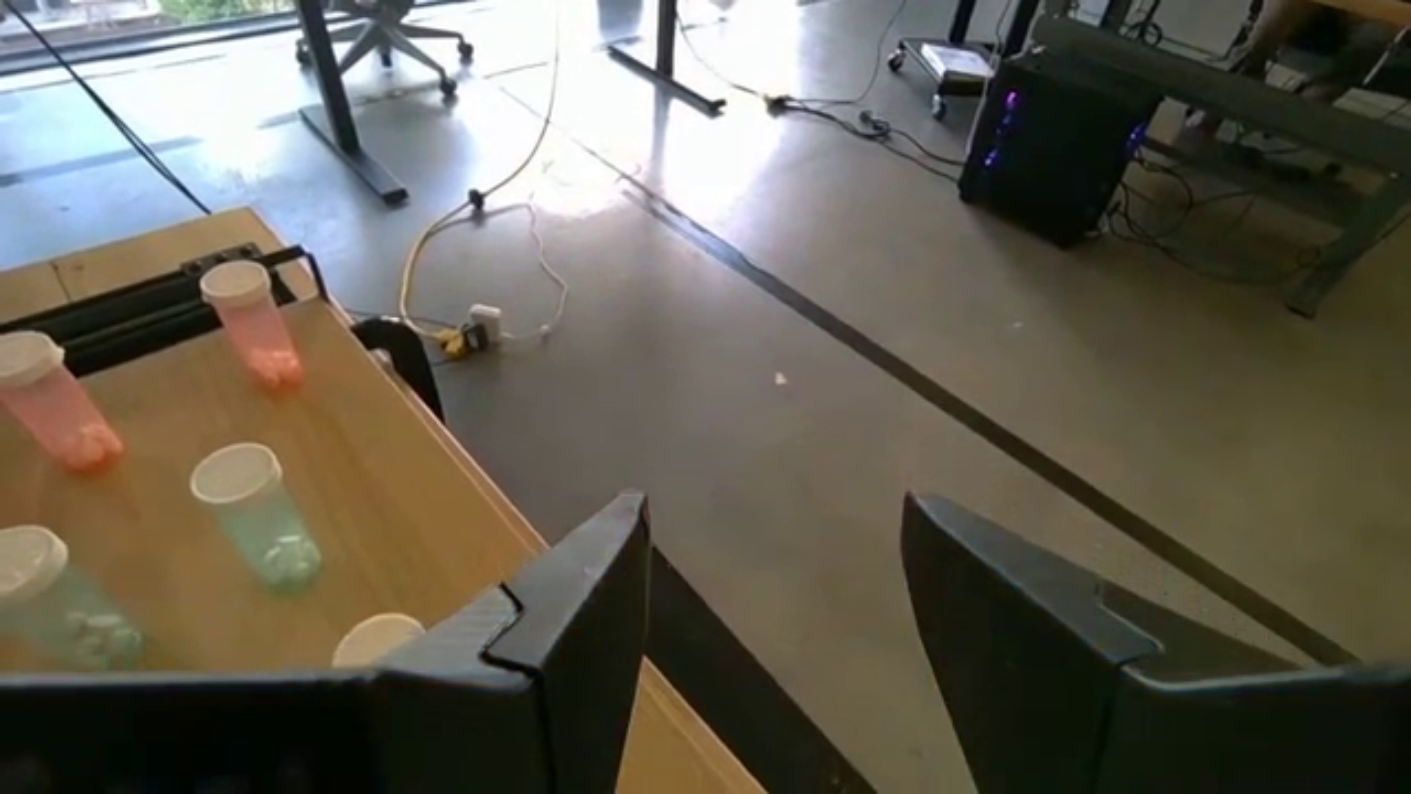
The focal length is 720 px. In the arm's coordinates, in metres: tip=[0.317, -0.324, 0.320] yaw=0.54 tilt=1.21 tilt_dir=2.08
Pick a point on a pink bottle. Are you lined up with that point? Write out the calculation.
Pink bottle: at (237, 296)
Where the gripper would land if lowered vertically: below the picture
Error right in the picture ≈ -0.216 m
Error up in the picture ≈ 0.194 m
Picture right, in the arm's axes = (cos(yaw), sin(yaw)) = (cos(0.54), sin(0.54)) = (0.858, 0.514)
Picture up, in the arm's axes = (-sin(yaw), cos(yaw)) = (-0.514, 0.858)
Move = error right * picture right + error up * picture up = -0.216 * (0.858, 0.514) + 0.194 * (-0.514, 0.858) = (-0.285, 0.055) m
Target = tip + move = (0.317, -0.324) + (-0.285, 0.055) = (0.032, -0.269) m
Length of the move = sqrt((-0.285)^2 + 0.055^2) = 0.290 m
Lined up (within 0.02 m)? 0.290 >= 0.02, so no
